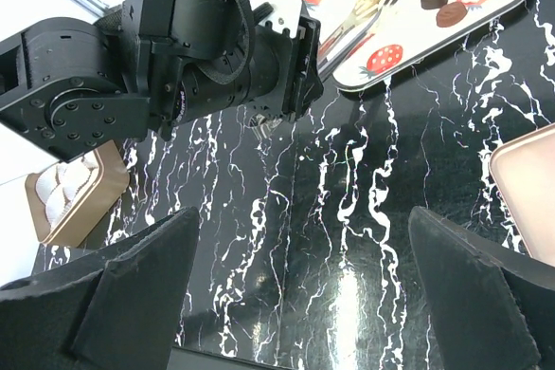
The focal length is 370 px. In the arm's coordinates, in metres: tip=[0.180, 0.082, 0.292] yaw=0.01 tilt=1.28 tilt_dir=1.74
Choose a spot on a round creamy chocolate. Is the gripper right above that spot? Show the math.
Round creamy chocolate: pixel (453, 12)
Where the gripper would land: (438, 274)
Error right in the picture ≈ 0.060 m
Error up in the picture ≈ 0.304 m
Picture right, in the arm's axes = (cos(yaw), sin(yaw)) = (cos(0.01), sin(0.01)) = (1.000, 0.010)
Picture up, in the arm's axes = (-sin(yaw), cos(yaw)) = (-0.010, 1.000)
Move = error right × picture right + error up × picture up = 0.060 × (1.000, 0.010) + 0.304 × (-0.010, 1.000) = (0.057, 0.305) m
New position = tip + move = (0.180, 0.082) + (0.057, 0.305) = (0.237, 0.387) m
Distance to move = √(0.057² + 0.305²) = 0.310 m
Lined up (within 0.02 m)? 0.310 ≥ 0.02, so no
